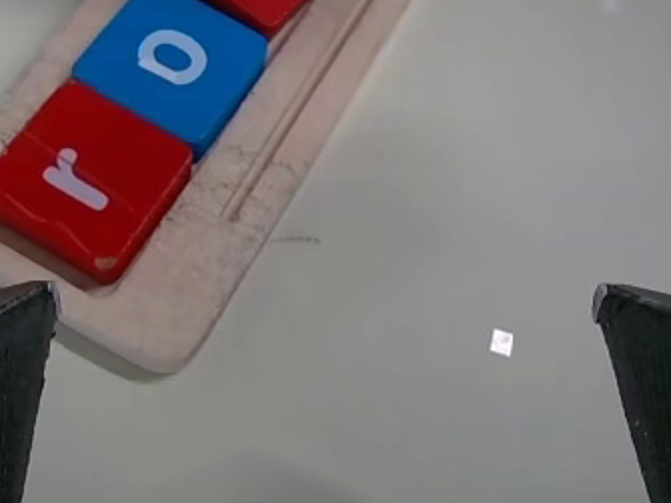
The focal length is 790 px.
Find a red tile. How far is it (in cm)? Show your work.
Location: (89, 179)
Opposite edges: (21, 134), (156, 224)
Size in the image = √((156 - 21)² + (224 - 134)²) = 162 px
Real size ≈ 3.1 cm
Depth = focal length × real size / size in the image = 790 × 3.1 / 162 = 15.1 cm
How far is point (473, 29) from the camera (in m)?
0.184
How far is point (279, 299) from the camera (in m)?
0.153
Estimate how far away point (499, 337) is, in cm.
15.5
